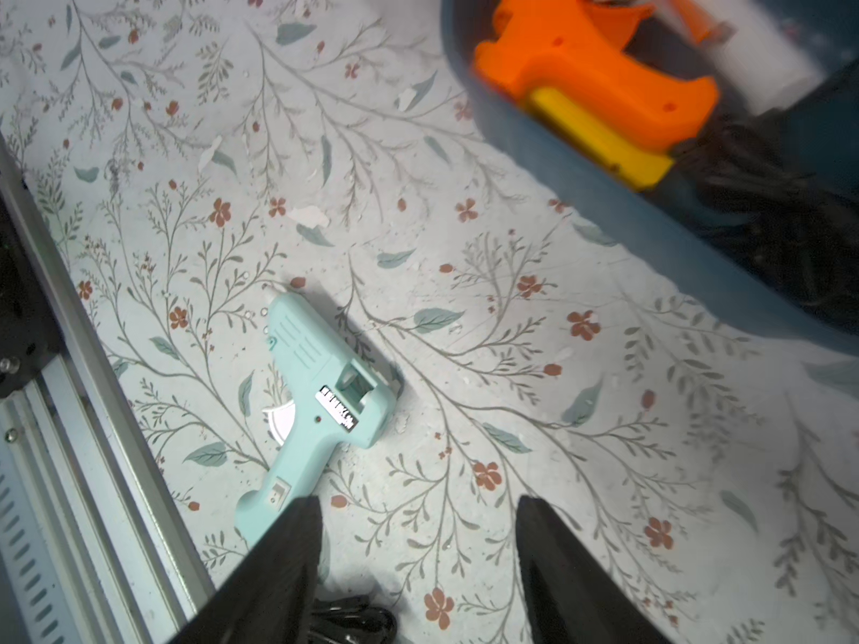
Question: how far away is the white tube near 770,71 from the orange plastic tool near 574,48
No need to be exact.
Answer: Approximately 99 mm.

